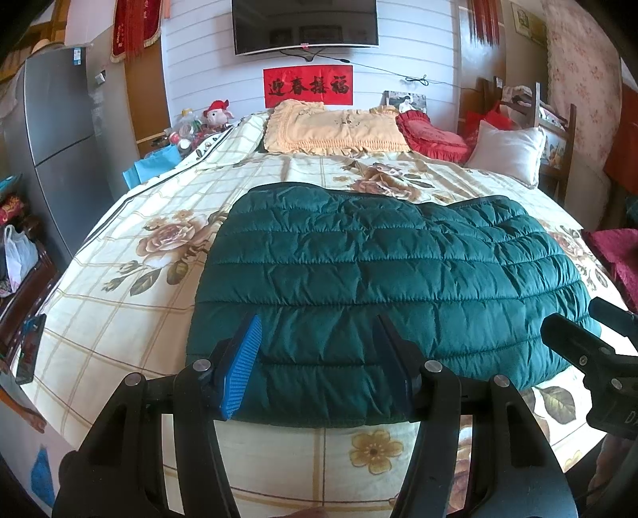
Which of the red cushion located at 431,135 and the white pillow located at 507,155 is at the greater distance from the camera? the red cushion
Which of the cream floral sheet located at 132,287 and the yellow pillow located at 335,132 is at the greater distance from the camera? the yellow pillow
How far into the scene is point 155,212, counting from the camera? about 53.2 cm
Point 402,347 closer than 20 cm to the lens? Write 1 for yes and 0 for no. 1
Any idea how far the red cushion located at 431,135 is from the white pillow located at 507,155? about 37.8 cm
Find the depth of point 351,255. about 20.6 cm
